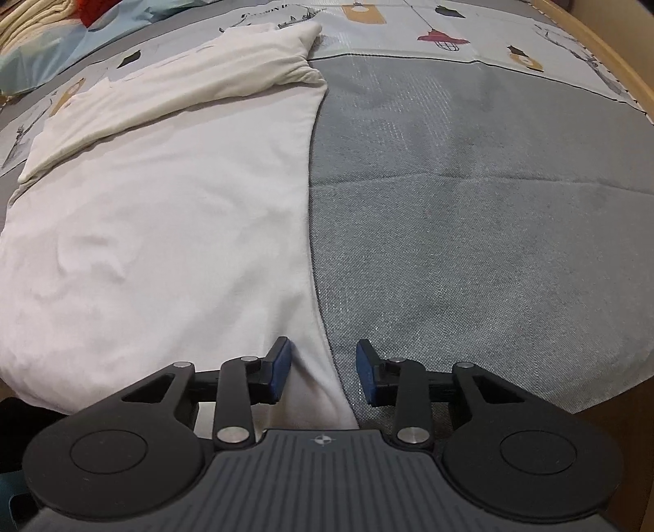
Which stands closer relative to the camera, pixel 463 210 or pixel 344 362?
pixel 344 362

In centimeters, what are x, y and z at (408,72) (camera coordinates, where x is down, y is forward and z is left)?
(-21.7, 26.8, -9.0)

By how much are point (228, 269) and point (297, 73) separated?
206 mm

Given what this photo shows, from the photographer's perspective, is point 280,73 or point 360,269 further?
point 280,73

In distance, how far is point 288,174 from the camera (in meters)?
0.209

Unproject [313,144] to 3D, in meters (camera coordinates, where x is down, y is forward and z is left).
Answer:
(-0.104, 0.228, 0.008)

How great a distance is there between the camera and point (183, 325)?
0.172 metres

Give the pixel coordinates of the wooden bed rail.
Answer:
(613, 61)

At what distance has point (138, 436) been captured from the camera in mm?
50

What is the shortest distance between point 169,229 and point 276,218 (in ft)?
0.275

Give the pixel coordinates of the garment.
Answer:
(163, 213)

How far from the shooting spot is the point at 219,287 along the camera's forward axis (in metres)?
0.180

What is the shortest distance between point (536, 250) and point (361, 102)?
0.193 m

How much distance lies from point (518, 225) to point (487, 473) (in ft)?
0.635

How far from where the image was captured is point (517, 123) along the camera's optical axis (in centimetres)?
23.0

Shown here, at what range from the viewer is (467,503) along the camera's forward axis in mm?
37

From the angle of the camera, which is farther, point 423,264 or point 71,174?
point 71,174

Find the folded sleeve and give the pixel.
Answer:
(204,73)

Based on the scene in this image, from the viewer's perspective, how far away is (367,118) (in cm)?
23.7

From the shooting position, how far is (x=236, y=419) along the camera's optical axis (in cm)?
6.3
